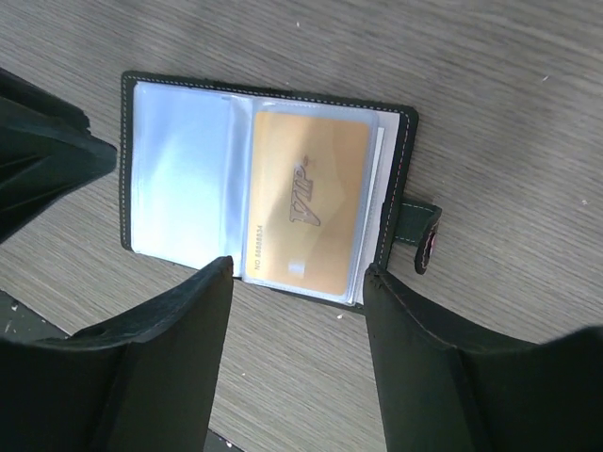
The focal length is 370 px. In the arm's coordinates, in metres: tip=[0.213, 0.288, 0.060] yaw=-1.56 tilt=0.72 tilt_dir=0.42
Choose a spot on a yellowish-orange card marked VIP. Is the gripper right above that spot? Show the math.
Yellowish-orange card marked VIP: at (308, 159)
Spot straight below the gripper: (320, 247)
Offset right in the picture ≈ -0.007 m
Offset up in the picture ≈ 0.042 m
Picture right, in the arm's axes = (cos(yaw), sin(yaw)) = (cos(-1.56), sin(-1.56)) = (0.011, -1.000)
Picture up, in the arm's axes = (-sin(yaw), cos(yaw)) = (1.000, 0.011)
Move = offset right · picture right + offset up · picture up = -0.007 · (0.011, -1.000) + 0.042 · (1.000, 0.011) = (0.042, 0.007) m
New position = tip + move = (0.213, 0.288) + (0.042, 0.007) = (0.255, 0.295) m
Distance to move = √(0.042² + 0.007²) = 0.043 m
Lined up (within 0.02 m)? 0.043 ≥ 0.02, so no
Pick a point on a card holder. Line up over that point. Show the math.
Card holder: at (281, 181)
Spot straight below the gripper: (320, 247)
Offset right in the picture ≈ -0.020 m
Offset up in the picture ≈ 0.031 m
Picture right, in the arm's axes = (cos(yaw), sin(yaw)) = (cos(-1.56), sin(-1.56)) = (0.011, -1.000)
Picture up, in the arm's axes = (-sin(yaw), cos(yaw)) = (1.000, 0.011)
Move = offset right · picture right + offset up · picture up = -0.020 · (0.011, -1.000) + 0.031 · (1.000, 0.011) = (0.031, 0.020) m
New position = tip + move = (0.213, 0.288) + (0.031, 0.020) = (0.244, 0.308) m
Distance to move = √(0.031² + 0.020²) = 0.037 m
Lined up already (within 0.02 m)? 0.037 ≥ 0.02, so no
